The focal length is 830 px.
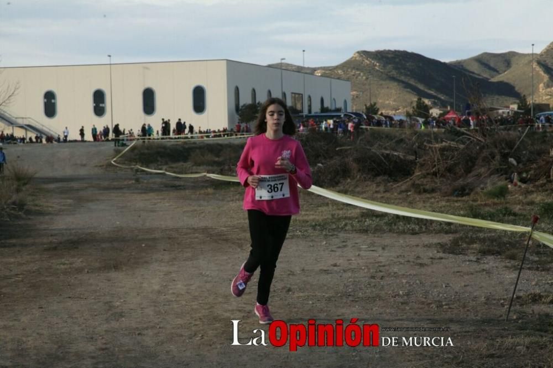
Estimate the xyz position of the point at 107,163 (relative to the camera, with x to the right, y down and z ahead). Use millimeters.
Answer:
(-7248, -863, 35562)

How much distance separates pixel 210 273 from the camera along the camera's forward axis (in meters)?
9.31

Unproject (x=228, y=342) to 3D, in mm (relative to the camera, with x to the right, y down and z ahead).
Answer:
(-354, 1178, 6160)

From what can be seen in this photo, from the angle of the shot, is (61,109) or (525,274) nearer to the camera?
(525,274)

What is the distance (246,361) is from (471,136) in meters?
16.3

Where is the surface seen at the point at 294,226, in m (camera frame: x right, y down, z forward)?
(0.30, 0.71, 13.73)

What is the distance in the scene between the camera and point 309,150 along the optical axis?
2556 cm

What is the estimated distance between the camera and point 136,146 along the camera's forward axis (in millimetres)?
40156

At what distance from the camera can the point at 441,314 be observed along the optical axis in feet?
22.8

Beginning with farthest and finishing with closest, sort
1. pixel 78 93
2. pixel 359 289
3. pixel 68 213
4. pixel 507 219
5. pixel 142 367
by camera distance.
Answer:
1. pixel 78 93
2. pixel 68 213
3. pixel 507 219
4. pixel 359 289
5. pixel 142 367

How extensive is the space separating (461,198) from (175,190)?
323 inches

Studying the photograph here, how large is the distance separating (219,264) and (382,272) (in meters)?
2.04

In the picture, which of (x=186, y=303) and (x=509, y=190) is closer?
(x=186, y=303)

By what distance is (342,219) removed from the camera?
1440cm

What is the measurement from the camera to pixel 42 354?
5.91m

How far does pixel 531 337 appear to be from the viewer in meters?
6.05

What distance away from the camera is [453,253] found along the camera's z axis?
10305mm

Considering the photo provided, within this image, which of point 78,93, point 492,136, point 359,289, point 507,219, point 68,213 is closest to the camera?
point 359,289

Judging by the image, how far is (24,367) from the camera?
5582 mm

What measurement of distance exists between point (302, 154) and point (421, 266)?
10.7 feet

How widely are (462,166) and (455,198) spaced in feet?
7.91

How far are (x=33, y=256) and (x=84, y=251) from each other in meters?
0.69

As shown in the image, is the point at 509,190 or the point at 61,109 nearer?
the point at 509,190
